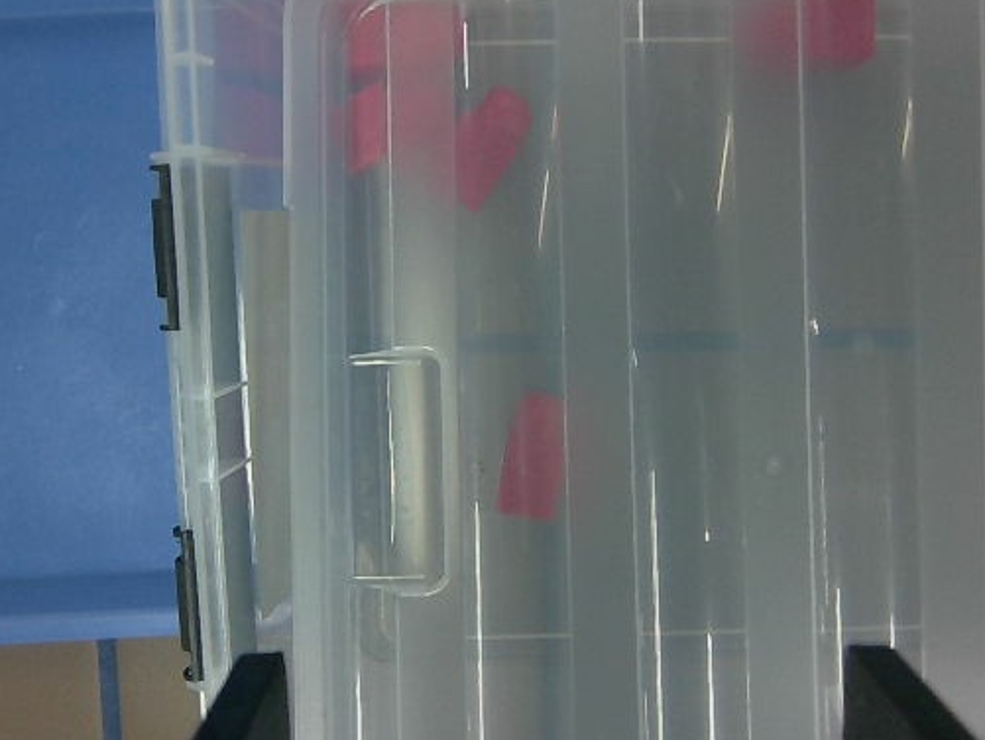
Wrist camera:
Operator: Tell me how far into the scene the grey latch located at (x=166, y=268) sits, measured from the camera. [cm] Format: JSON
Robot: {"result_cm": 29.5}
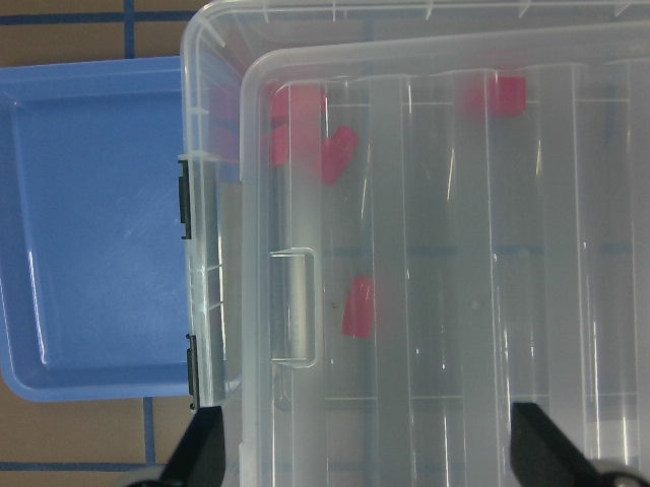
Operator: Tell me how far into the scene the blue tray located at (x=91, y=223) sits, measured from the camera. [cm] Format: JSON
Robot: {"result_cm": 48.4}
